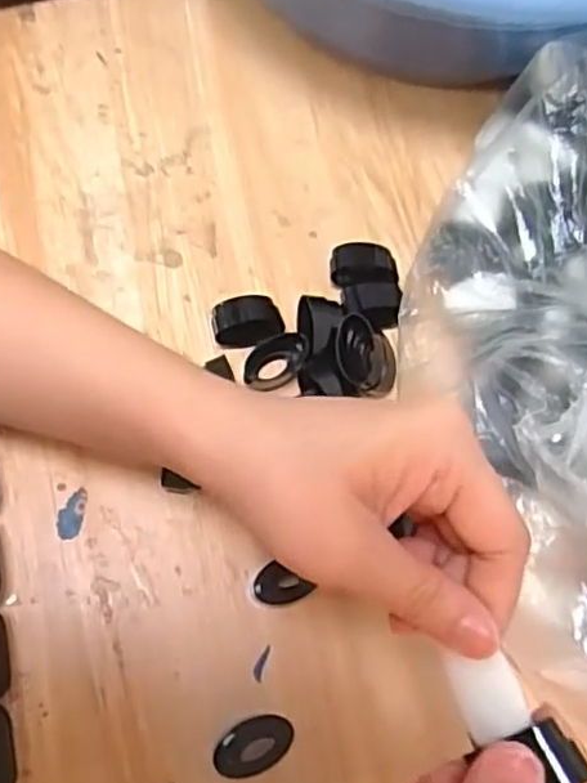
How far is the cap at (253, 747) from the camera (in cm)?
29.3
